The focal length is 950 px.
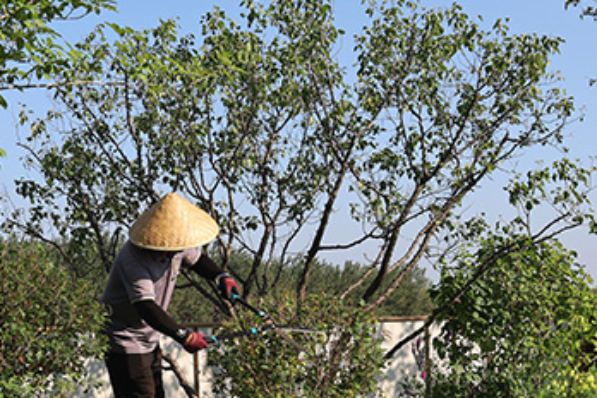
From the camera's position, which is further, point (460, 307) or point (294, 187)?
point (294, 187)

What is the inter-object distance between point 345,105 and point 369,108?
1.06 feet

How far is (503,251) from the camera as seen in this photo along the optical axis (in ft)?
33.6

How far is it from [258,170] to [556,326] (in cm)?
411

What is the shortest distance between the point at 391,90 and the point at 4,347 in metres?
6.45

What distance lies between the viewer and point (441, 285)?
34.2 feet

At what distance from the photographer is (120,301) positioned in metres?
8.14

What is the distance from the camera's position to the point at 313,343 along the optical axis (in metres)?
7.40

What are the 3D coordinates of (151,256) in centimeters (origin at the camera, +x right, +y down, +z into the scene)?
(-125, 49, 801)

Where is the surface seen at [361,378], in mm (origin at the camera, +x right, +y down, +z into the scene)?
(496, 1424, 7599)

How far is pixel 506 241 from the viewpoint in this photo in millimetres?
10515

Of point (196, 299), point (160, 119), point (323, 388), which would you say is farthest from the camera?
point (196, 299)

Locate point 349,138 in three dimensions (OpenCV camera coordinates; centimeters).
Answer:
(63, -77, 1192)

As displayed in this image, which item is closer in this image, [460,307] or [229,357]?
[229,357]

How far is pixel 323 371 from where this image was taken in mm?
7404

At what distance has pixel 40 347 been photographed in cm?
710

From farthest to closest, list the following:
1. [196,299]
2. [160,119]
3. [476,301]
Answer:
[196,299] → [160,119] → [476,301]

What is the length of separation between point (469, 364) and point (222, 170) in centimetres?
395

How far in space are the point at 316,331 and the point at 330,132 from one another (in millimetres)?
4836

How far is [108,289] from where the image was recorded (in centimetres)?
824

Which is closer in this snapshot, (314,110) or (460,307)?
(460,307)

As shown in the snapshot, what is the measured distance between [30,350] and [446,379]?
189 inches

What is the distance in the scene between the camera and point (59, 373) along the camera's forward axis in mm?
7295
